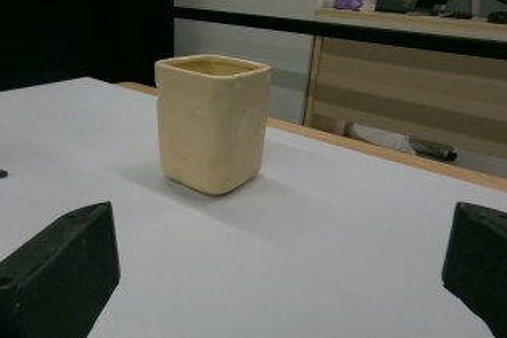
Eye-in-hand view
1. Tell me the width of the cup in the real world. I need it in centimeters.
about 9.7cm
